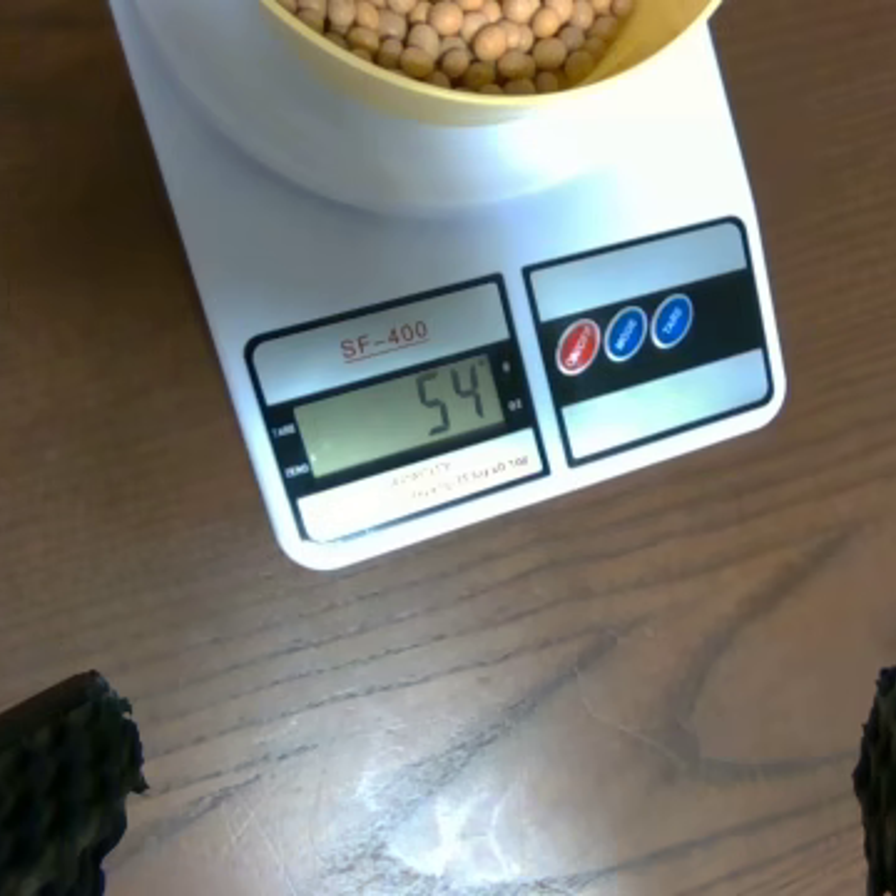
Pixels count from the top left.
**Question:** To aim at the scale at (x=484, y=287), where should the TCP go, across and up or down (cm)? Use signs: + is right and down.
**Answer:** (-0.5, -1.8)

**Question:** Distance, please: fingertips to the display. Give it in cm.
**Answer:** 12.4

**Question:** Question for the scene: gripper goes 6 cm ahead in its facing direction — is the scale still beyond it? Reply YES or NO.
**Answer:** YES.

